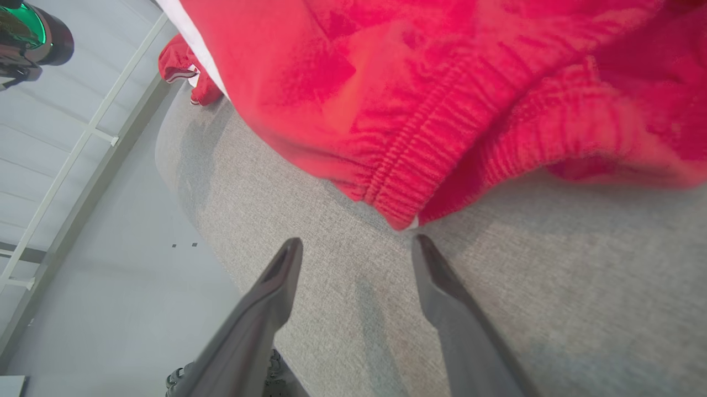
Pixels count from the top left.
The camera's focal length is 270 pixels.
In camera coordinates, the spot at pixel (540, 223) has a depth of four inches.
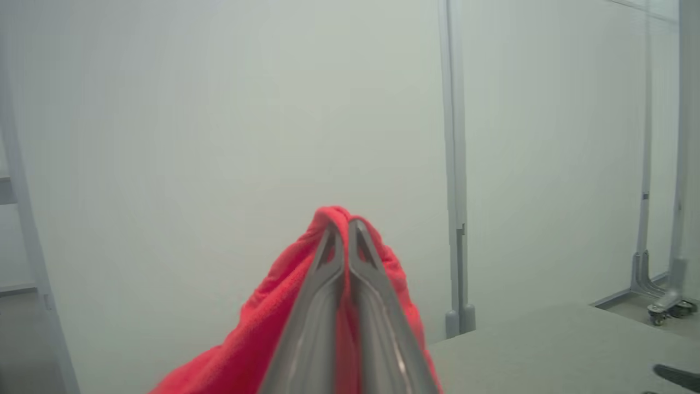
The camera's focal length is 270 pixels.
In camera coordinates, the spot at pixel (135, 163) has a depth of twenty inches.
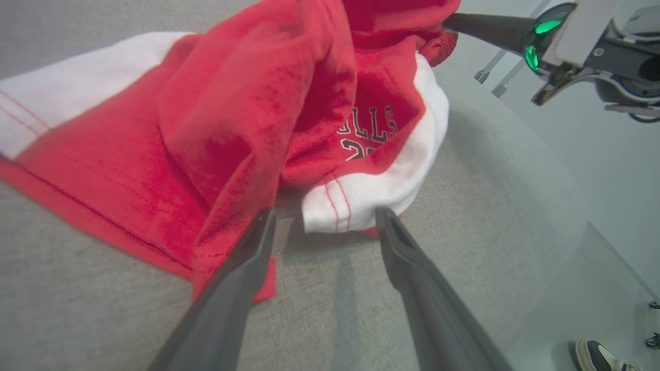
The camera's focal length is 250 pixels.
In camera coordinates, the spot at pixel (114, 149) has a depth of four inches.
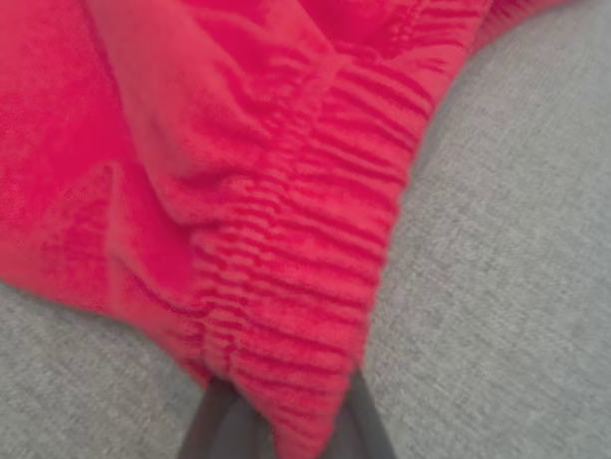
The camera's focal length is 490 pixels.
In camera coordinates, the spot at pixel (91, 157) has a depth of four inches.
